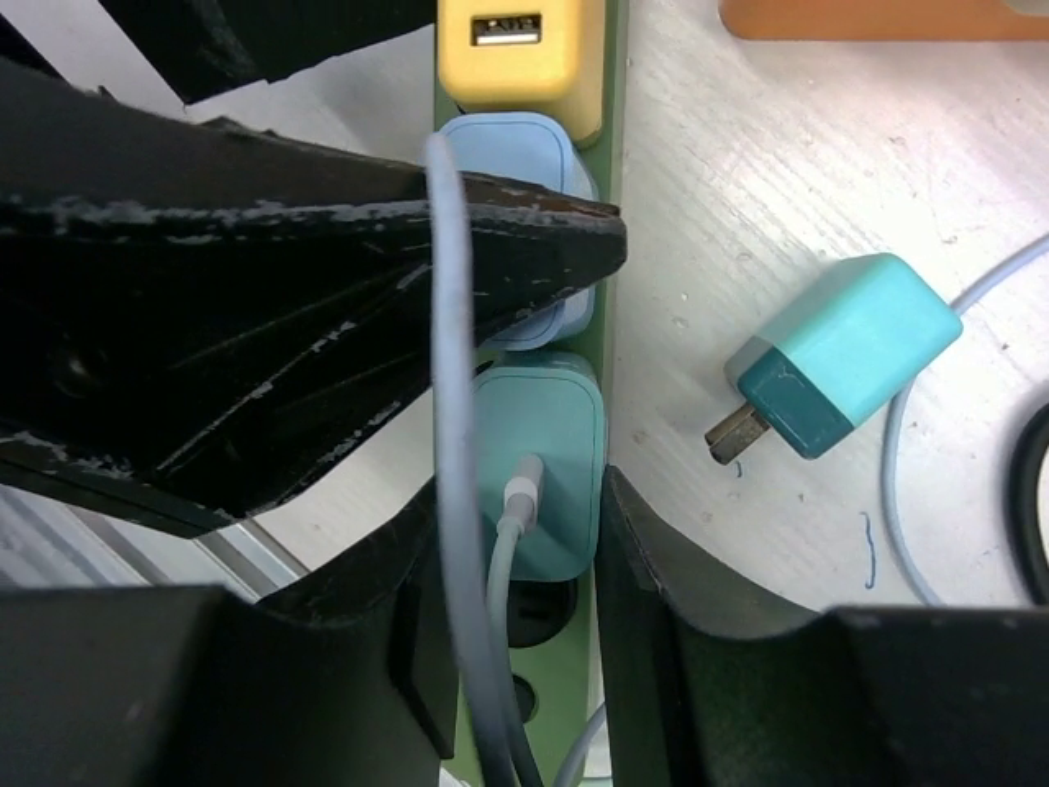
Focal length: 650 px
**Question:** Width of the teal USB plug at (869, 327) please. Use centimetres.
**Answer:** 3.4cm

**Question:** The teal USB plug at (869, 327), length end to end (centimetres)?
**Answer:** 6.1cm

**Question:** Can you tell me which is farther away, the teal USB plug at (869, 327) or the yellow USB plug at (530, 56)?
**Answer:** the teal USB plug

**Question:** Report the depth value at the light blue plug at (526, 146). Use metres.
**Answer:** 0.114m

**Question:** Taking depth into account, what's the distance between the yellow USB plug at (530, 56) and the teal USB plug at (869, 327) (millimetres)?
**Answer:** 91mm

